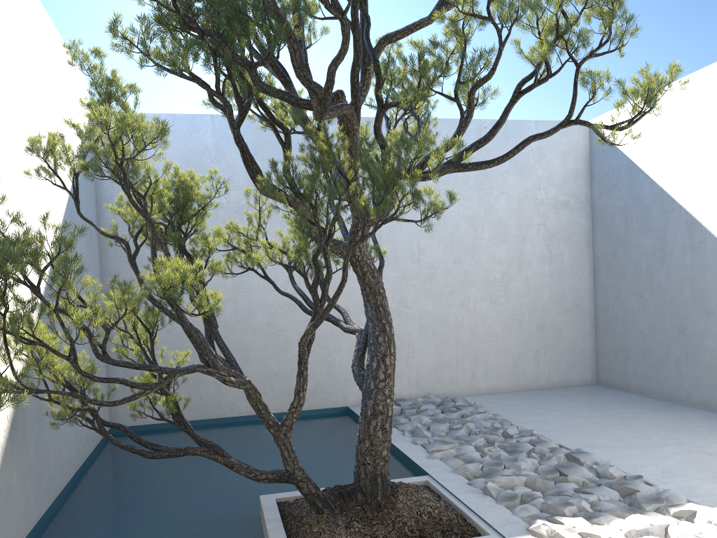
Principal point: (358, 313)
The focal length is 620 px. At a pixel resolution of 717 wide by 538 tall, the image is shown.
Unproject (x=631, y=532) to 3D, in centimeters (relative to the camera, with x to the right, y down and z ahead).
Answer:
(117, 94, 267)

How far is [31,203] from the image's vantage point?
3.42 meters

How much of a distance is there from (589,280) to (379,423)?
4402mm

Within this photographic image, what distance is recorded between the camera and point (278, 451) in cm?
458

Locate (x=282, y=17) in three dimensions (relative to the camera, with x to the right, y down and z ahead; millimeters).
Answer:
(-231, -901, 1885)

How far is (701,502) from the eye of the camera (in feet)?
9.97

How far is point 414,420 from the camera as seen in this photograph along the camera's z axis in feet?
16.4

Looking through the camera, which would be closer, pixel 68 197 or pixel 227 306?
pixel 68 197

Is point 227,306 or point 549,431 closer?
point 549,431

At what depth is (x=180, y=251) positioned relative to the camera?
3.14 m

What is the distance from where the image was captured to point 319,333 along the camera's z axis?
5865 millimetres

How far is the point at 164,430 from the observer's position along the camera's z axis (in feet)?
18.0

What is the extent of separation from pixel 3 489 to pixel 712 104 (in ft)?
17.8

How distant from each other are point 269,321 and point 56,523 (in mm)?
2779

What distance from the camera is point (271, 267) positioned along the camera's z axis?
5.74 meters

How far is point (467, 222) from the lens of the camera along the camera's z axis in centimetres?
617

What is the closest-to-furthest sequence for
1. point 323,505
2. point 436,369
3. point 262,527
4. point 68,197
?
1. point 323,505
2. point 262,527
3. point 68,197
4. point 436,369

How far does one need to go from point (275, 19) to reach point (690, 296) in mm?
4510

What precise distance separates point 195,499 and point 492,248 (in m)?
3.91

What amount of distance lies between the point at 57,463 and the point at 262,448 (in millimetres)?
1479

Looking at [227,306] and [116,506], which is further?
[227,306]

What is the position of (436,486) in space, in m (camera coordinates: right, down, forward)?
(0.44, 0.97, 3.49)

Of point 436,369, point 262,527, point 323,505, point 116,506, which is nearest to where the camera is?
point 323,505
